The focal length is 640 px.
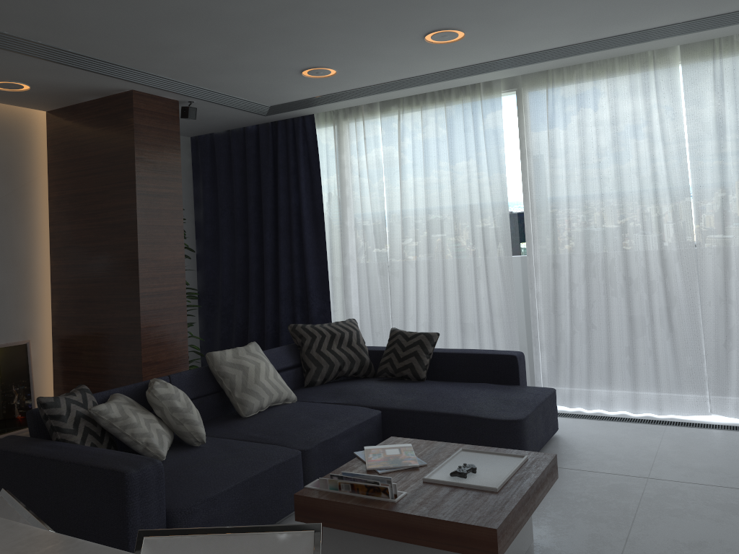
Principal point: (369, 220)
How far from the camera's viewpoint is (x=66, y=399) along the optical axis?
2870 millimetres

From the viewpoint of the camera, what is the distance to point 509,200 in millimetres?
5155

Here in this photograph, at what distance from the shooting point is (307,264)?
5880mm

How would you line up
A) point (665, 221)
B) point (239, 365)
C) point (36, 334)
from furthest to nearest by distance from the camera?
point (36, 334) → point (665, 221) → point (239, 365)

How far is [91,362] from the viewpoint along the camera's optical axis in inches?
193

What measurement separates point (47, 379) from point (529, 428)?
3901 mm

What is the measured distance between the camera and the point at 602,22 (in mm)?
3837

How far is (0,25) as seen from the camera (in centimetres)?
338

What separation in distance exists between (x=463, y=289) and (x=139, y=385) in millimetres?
2688

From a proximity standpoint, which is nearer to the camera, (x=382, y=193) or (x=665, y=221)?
(x=665, y=221)

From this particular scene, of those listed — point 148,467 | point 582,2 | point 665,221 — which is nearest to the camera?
point 148,467

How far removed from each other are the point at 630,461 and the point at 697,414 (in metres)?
1.06

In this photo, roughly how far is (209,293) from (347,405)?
293cm

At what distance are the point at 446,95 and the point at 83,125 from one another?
292cm

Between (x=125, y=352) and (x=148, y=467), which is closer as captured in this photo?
(x=148, y=467)

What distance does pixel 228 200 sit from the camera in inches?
252

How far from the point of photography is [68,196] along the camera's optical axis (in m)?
5.08

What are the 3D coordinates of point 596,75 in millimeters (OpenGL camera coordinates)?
(1674, 1068, -4703)

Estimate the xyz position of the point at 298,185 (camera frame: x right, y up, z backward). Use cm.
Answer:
(-67, 33, -604)

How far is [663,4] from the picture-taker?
11.8 feet

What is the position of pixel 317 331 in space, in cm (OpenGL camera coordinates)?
(-38, -83, -472)

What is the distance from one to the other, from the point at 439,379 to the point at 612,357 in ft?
4.11

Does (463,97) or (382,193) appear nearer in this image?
(463,97)
